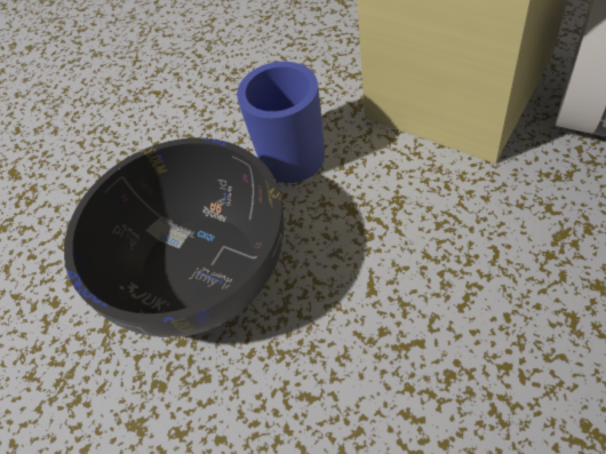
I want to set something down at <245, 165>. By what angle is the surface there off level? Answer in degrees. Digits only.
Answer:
85
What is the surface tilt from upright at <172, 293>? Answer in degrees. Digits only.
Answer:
90
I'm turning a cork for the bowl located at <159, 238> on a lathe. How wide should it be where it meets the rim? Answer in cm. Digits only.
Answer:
7.5
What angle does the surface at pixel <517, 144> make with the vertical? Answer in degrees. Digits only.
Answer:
90
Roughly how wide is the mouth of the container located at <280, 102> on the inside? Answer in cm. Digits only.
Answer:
2.7
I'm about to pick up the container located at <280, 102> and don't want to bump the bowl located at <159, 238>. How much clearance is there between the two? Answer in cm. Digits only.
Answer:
1.2
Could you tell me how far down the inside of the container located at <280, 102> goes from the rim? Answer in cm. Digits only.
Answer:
4.0
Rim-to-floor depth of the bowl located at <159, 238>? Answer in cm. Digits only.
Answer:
3.4
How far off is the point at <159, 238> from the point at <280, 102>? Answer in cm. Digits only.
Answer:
8.2
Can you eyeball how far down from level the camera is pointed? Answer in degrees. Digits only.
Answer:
56
